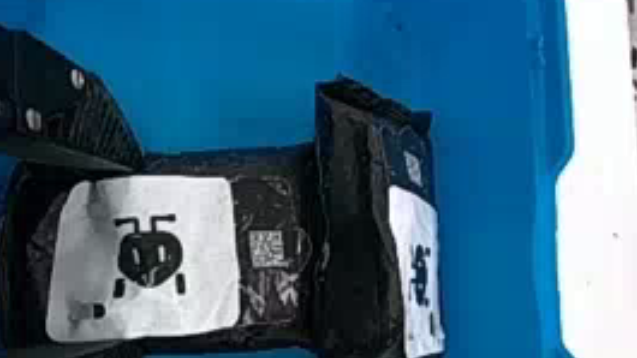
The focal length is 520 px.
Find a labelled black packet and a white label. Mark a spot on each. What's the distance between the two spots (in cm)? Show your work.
Labelled black packet: at (265, 270), depth ≈ 19.1 cm
White label: at (147, 272), depth ≈ 17.4 cm
Difference in the image plane ≈ 3.8 cm
Depth difference = 19.1 - 17.4 = 1.7 cm
Total distance = √(difference in the image plane² + depth difference²) = √(3.8² + 1.7²) = 4.2 cm
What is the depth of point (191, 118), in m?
0.217
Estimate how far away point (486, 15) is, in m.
0.238
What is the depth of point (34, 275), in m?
0.168
